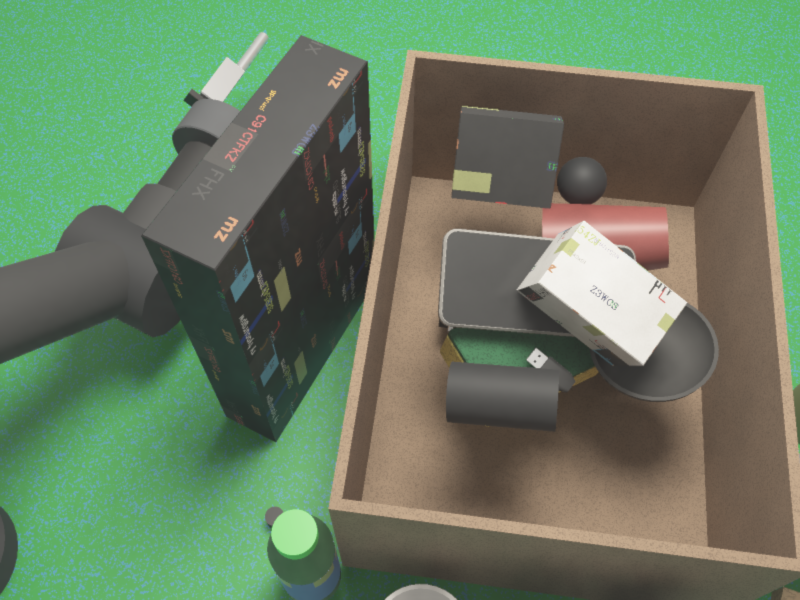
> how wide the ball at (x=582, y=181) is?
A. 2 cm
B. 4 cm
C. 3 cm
B
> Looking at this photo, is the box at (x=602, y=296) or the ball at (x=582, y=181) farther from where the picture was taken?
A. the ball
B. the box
A
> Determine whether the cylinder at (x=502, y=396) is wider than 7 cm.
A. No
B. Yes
A
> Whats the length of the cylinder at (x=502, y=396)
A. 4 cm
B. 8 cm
B
